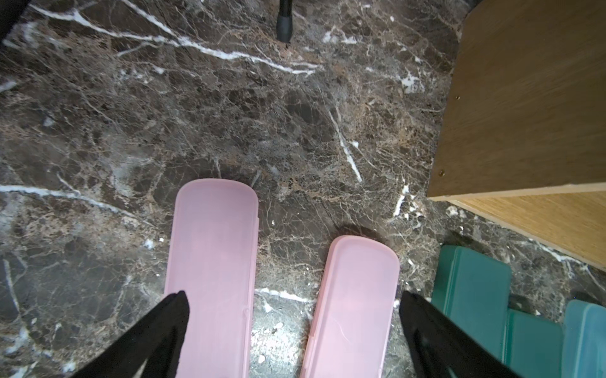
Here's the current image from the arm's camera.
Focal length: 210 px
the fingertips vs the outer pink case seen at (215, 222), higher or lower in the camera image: lower
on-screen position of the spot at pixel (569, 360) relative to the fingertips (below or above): below
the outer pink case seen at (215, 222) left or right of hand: left
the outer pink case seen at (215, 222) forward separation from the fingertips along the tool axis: 3.7 in
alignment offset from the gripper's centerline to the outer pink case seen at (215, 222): 2.9 in left, then 1.1 in down
